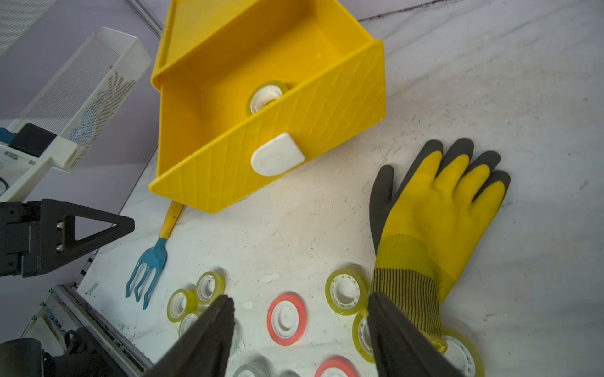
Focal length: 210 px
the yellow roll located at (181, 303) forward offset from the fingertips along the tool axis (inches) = 6.6
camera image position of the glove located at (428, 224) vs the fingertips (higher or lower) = higher
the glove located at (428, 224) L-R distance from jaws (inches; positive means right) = 5.6
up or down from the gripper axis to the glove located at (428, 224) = down
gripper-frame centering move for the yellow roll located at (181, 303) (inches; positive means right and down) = [-7.7, 9.2]
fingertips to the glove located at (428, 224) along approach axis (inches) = 5.1
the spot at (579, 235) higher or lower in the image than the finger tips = higher
